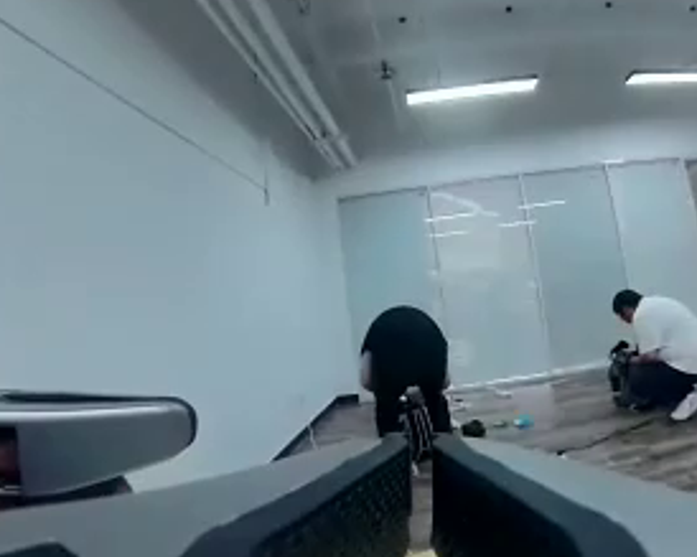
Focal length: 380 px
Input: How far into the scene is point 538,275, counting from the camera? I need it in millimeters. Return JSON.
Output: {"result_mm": 4159}
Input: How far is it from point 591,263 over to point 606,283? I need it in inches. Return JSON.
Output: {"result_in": 12}
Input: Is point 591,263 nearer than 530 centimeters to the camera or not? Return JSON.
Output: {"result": true}
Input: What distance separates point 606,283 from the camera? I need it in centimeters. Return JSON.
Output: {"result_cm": 397}
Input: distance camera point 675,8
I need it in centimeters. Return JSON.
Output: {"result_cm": 273}
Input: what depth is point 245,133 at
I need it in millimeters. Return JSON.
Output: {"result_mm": 2916}
